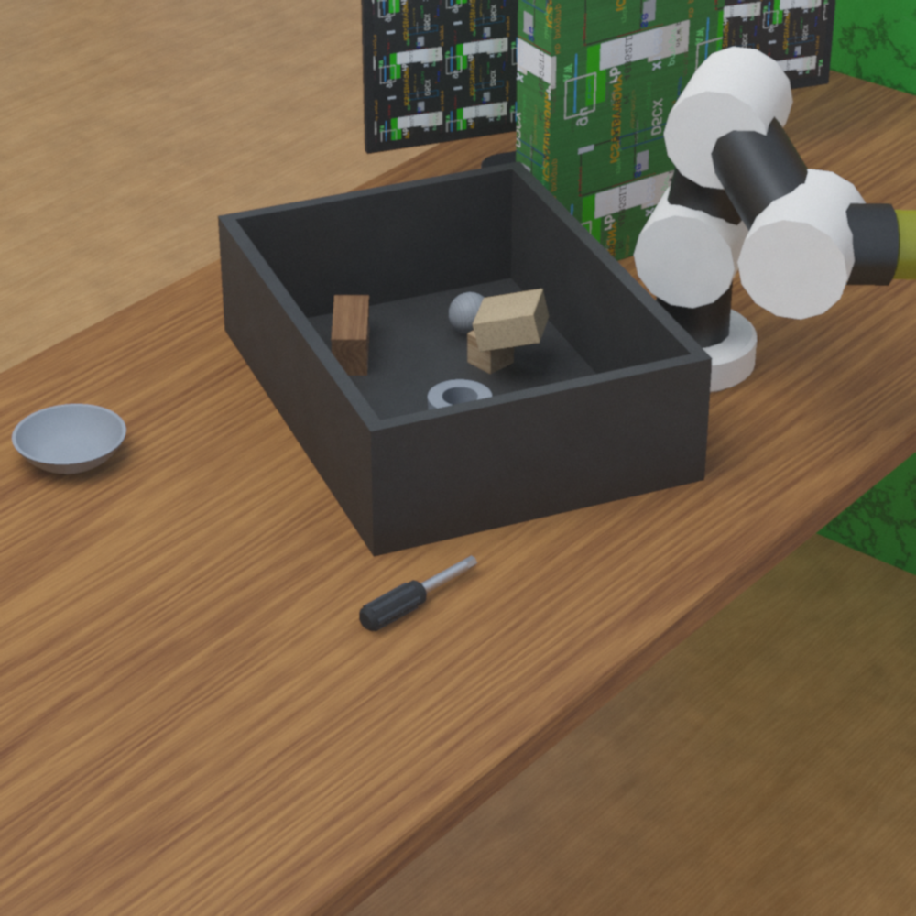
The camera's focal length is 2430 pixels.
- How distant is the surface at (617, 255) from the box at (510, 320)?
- 0.28 m
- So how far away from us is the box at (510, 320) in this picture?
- 2.15 m
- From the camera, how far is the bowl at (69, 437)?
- 2.11 m
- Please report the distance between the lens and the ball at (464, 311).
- 2.24 m
